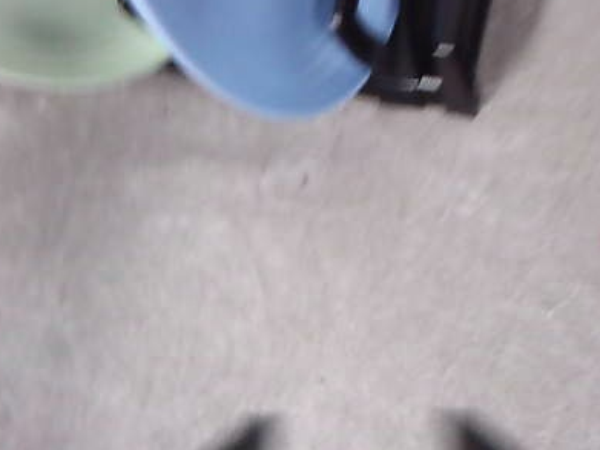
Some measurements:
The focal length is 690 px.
Question: So how far away from us is point <171, 240> in this picture in mm?
Answer: Somewhere near 392 millimeters.

Question: Distance, point <514, 162> to point <171, 240> in mm?
Answer: Somewhere around 190 millimeters.

Question: Say which is nearer to the lens: point <514, 162> or point <450, 29>.
Answer: point <450, 29>

Question: What's the depth of point <590, 76> in this frame in mm?
Answer: It's 331 millimeters away.

Question: So how far away from us is point <157, 244> in this picture in mm?
Answer: I'd estimate 394 millimeters.

